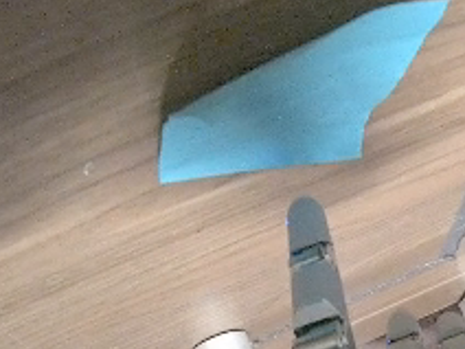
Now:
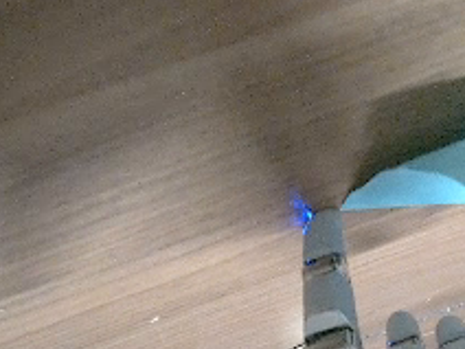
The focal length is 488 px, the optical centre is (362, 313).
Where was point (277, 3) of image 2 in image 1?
out of view
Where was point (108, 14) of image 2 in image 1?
out of view
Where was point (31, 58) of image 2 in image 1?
out of view
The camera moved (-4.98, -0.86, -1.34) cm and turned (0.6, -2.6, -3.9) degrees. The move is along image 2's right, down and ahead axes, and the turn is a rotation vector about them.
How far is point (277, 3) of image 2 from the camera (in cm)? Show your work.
Match in image 1: out of view, so can't triangulate
Estimated depth ≈ 9.2 cm
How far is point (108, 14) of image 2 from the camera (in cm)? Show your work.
Match in image 1: out of view, so can't triangulate
Estimated depth ≈ 8.4 cm
